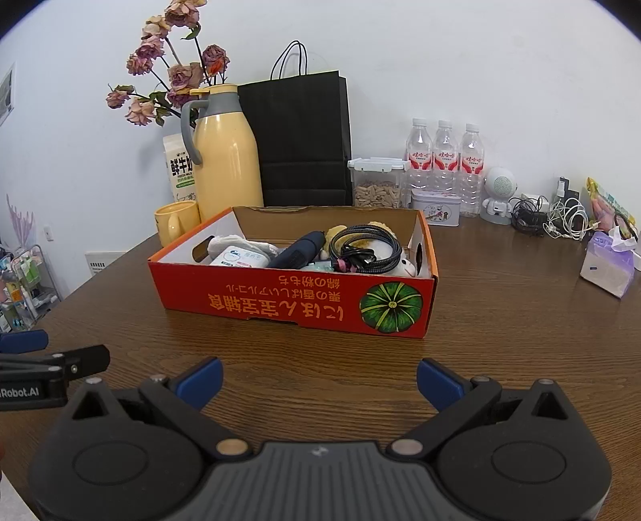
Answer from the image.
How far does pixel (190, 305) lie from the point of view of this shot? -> 34.1 cm.
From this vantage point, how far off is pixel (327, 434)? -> 20.4 cm.
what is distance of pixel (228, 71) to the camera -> 61.4 cm.
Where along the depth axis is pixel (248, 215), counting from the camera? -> 51.0 cm.
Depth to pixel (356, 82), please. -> 58.3 cm.
